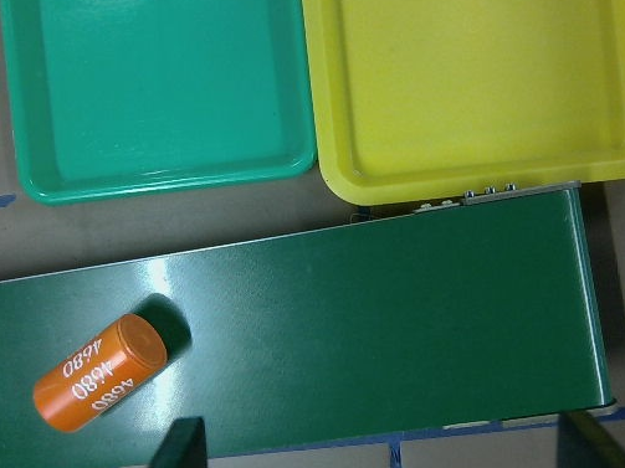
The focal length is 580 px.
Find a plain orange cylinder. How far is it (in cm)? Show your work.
Position in the image: (127, 353)
Opposite edges: (42, 417), (156, 331)
Apparent size = √((156 − 42)² + (417 − 331)²) = 143 px
Physical size ≈ 10.1 cm
Depth = focal length × physical size / apparent size = 580 × 10.1 / 143 = 41.0 cm
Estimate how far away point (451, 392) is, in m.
0.402
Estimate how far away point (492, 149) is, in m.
0.464
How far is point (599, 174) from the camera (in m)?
0.430
